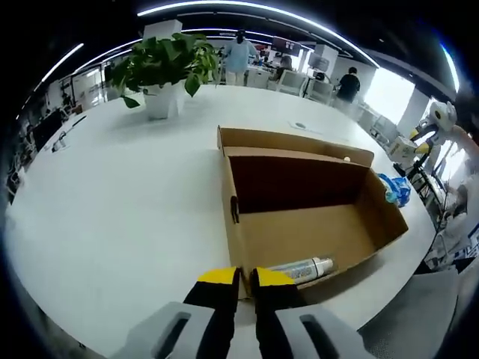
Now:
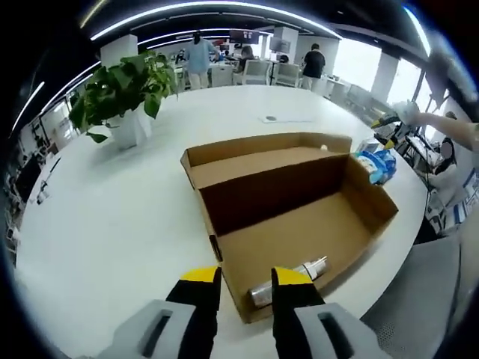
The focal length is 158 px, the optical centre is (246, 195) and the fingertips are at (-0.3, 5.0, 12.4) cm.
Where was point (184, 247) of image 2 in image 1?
[198, 219]
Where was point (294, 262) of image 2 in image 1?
[304, 256]
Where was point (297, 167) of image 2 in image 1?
[321, 164]
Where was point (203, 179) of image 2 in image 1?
[232, 152]
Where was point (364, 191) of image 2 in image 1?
[380, 205]
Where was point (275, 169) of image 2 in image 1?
[302, 159]
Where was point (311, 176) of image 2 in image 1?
[332, 178]
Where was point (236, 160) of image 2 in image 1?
[264, 149]
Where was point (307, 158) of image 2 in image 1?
[332, 160]
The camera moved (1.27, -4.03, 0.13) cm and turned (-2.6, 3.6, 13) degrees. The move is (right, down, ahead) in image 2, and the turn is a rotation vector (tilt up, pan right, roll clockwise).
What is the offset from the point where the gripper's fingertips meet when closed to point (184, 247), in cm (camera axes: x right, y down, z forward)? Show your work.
Same point in image 1: (198, 219)
Lens distortion: too large to triangulate
Depth by eye: about 22.2 cm
Right of the camera: about -9.6 cm
Down from the camera: about 8.1 cm
From the fingertips = (right, down, depth) - fingertips = (-9.6, 8.1, 22.2) - (-0.3, 5.0, 12.4) = (-9.3, 3.1, 9.8) cm
Between the fingers? no
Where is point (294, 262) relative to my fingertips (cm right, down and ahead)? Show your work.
Same point in image 1: (304, 256)
Lens distortion: too large to triangulate
Depth by eye: about 21.4 cm
Right of the camera: about 7.2 cm
Down from the camera: about 10.2 cm
From the fingertips = (right, down, depth) - fingertips = (7.2, 10.2, 21.4) - (-0.3, 5.0, 12.4) = (7.5, 5.2, 9.0) cm
Between the fingers? no
